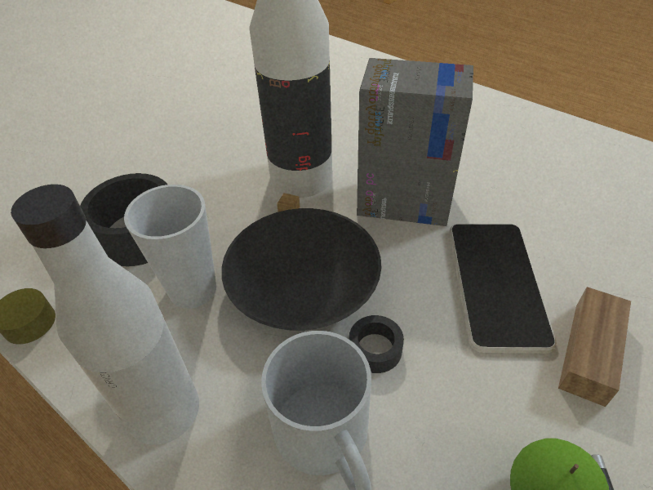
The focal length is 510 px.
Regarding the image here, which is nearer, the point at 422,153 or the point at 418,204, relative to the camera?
the point at 422,153

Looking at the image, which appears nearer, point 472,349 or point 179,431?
point 179,431

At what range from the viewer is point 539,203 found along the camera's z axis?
1.912 feet

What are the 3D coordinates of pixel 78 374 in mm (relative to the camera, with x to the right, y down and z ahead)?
(-218, 114, 451)

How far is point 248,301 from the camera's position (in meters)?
0.48

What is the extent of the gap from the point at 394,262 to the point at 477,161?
20.1 cm

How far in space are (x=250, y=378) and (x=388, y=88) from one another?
0.28 m

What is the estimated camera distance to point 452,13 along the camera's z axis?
8.042 feet

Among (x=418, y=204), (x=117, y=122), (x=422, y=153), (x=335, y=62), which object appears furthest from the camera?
(x=335, y=62)

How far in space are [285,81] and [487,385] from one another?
0.33 metres

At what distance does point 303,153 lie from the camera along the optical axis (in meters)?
0.56

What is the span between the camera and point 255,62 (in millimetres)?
502

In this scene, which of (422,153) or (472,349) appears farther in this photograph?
(422,153)

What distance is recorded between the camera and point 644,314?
47.7cm

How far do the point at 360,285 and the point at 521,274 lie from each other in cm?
16.0

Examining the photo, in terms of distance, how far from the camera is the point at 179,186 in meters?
0.45

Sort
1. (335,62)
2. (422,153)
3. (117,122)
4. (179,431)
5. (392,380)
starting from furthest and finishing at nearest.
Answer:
(335,62) > (117,122) > (422,153) > (392,380) > (179,431)

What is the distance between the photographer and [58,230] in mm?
255

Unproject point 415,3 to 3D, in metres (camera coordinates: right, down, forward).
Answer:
(0.442, -1.192, 2.539)

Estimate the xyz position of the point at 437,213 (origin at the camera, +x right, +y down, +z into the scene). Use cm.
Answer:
(11.9, -3.4, 55.0)

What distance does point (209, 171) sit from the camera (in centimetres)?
63.8

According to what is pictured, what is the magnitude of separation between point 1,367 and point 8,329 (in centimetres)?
92.1

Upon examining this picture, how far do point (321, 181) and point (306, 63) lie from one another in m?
0.15
